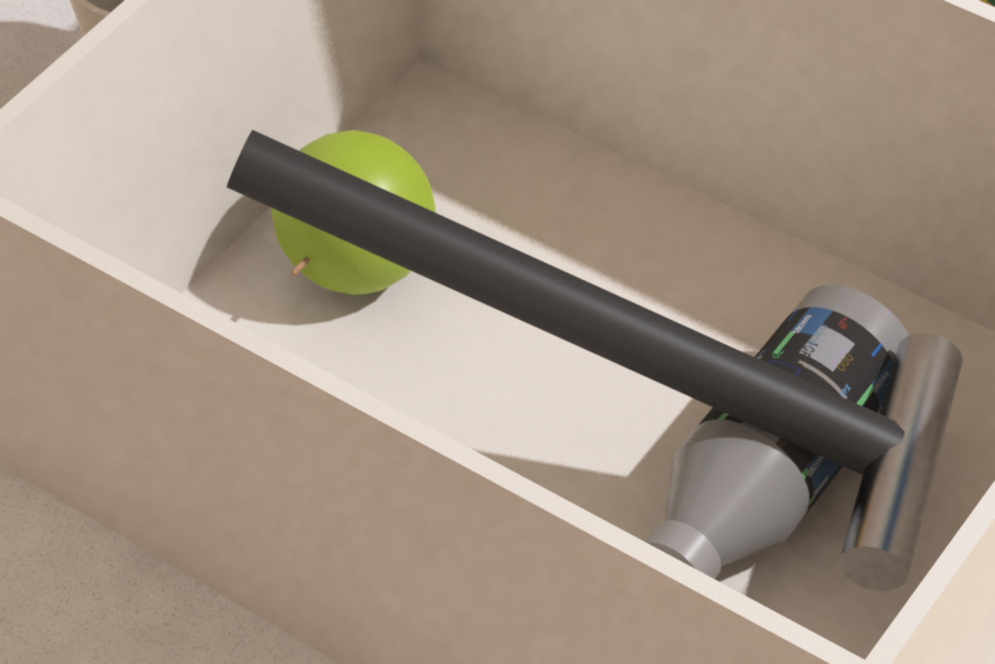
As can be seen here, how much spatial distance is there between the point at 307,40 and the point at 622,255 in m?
0.17

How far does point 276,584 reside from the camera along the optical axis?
106.7 cm

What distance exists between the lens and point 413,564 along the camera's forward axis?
992 mm

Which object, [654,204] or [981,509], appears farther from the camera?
[654,204]

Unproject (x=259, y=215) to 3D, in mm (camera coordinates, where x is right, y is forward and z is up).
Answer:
(-106, 1232, 52)

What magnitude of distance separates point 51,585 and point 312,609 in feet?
0.38

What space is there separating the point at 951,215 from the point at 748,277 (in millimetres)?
99

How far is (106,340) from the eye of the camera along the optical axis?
1.02 metres

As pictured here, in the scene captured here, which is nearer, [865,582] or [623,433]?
[865,582]

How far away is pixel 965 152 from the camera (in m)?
1.12

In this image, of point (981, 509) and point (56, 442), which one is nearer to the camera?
point (981, 509)

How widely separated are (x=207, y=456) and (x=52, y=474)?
0.383 feet

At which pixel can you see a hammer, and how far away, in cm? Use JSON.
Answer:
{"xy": [652, 347], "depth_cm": 106.1}

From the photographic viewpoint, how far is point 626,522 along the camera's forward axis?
111.9 centimetres

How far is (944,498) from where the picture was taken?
1125mm

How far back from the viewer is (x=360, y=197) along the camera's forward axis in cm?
105.6

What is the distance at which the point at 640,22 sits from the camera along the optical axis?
118.9cm

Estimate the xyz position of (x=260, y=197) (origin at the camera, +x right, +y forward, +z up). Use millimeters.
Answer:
(-91, 1059, 51)
